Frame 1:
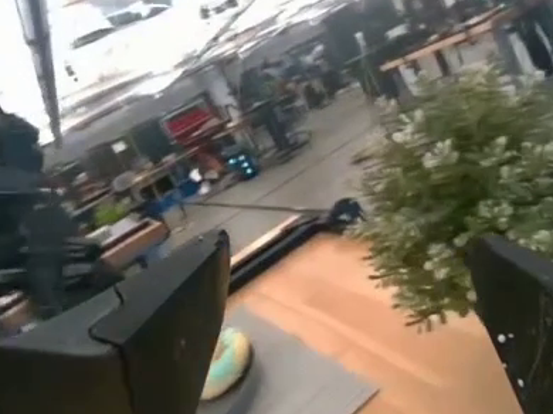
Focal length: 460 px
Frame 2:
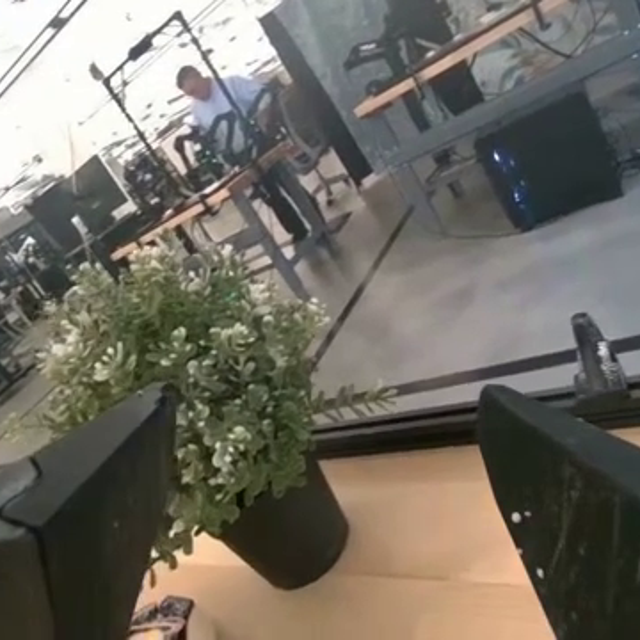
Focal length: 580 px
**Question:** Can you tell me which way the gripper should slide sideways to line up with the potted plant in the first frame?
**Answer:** Right.

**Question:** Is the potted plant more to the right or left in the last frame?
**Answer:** Left.

